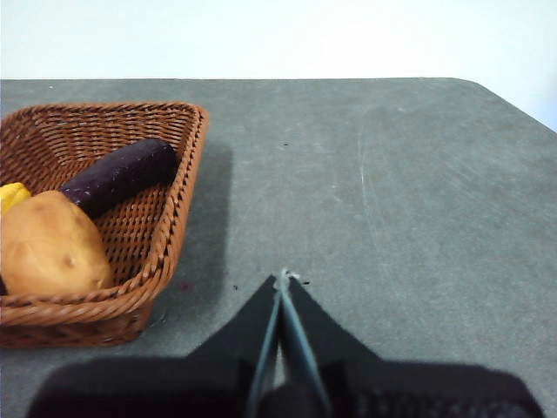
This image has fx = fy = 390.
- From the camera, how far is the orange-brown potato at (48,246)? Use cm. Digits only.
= 22
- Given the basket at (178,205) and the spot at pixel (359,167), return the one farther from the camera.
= spot at pixel (359,167)
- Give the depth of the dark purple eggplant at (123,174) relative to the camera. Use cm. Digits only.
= 33
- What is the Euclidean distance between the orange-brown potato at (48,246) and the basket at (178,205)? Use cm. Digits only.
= 8
